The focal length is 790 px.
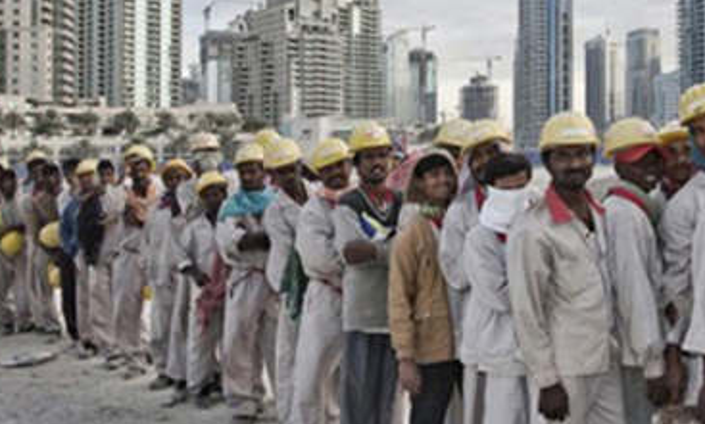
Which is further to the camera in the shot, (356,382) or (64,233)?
(64,233)

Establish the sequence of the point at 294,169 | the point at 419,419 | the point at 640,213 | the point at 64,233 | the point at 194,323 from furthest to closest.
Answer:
the point at 64,233, the point at 194,323, the point at 294,169, the point at 419,419, the point at 640,213

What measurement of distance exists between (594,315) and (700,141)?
3.31 feet

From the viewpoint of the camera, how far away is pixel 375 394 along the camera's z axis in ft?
14.9

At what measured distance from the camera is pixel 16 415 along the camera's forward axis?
6130mm

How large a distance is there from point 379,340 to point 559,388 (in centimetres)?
142

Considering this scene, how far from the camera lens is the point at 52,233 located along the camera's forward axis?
8316 millimetres

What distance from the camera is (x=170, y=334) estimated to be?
6757 millimetres

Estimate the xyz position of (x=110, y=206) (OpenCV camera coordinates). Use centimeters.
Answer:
(-221, -7, 746)

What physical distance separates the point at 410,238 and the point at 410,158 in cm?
81

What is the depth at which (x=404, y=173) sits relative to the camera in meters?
4.94

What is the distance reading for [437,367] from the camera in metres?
4.06

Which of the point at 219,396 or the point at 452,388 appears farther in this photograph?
the point at 219,396

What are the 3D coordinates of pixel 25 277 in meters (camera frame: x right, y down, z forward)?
(-3.57, 0.69, 9.05)

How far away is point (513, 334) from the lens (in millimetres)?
3559

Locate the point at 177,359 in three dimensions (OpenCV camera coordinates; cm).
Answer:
(-138, 116, 656)

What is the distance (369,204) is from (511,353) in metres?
1.33

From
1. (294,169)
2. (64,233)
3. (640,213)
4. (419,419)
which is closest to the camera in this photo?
(640,213)

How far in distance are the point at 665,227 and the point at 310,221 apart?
1973mm

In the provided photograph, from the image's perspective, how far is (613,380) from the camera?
347 cm

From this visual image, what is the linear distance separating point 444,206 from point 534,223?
0.82m

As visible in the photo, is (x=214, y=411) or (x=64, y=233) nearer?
(x=214, y=411)

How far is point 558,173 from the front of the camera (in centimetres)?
339
